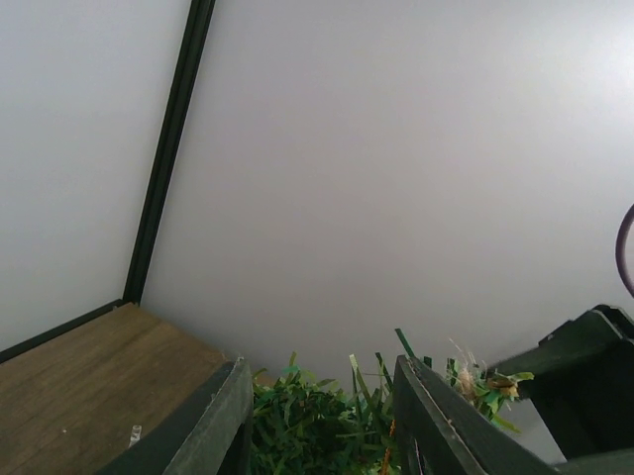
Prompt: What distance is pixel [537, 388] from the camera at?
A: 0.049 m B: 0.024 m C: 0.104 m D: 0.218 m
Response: D

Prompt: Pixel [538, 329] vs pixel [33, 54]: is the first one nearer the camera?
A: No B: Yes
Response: A

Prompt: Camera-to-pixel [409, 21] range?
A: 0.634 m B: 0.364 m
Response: A

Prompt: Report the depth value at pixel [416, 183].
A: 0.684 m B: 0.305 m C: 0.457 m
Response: A

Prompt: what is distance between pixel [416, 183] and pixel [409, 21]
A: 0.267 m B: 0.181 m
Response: A

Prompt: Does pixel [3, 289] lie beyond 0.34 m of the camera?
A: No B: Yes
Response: B

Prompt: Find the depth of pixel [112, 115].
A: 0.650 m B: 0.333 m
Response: A

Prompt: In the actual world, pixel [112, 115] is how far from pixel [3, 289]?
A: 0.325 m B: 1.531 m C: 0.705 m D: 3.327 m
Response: A

